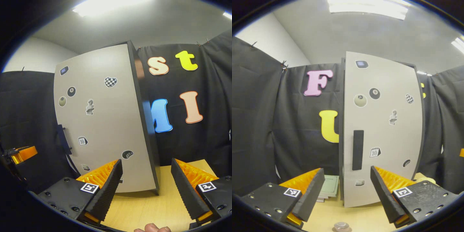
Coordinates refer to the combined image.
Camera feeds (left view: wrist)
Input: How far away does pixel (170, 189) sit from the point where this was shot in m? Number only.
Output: 0.412
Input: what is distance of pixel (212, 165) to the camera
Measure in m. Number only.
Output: 0.573
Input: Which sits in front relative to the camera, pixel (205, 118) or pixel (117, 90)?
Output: pixel (117, 90)
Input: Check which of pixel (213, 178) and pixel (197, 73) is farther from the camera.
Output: pixel (197, 73)
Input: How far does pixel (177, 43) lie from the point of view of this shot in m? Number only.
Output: 0.698
